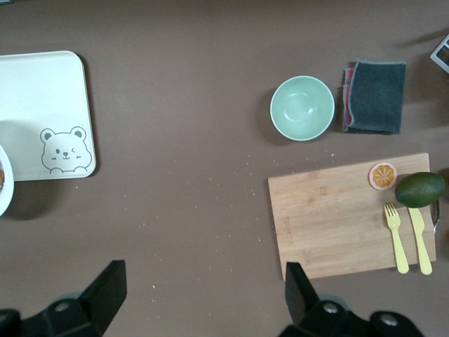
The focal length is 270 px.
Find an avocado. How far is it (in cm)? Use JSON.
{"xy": [419, 189], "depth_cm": 50.0}
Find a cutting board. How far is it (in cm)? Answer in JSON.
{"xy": [332, 231], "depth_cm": 57.9}
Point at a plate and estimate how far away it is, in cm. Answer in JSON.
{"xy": [45, 128], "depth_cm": 59.2}
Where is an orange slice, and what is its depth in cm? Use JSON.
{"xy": [382, 175], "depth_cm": 55.3}
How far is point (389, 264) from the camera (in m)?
0.584
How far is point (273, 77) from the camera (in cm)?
55.5
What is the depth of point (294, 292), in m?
0.128
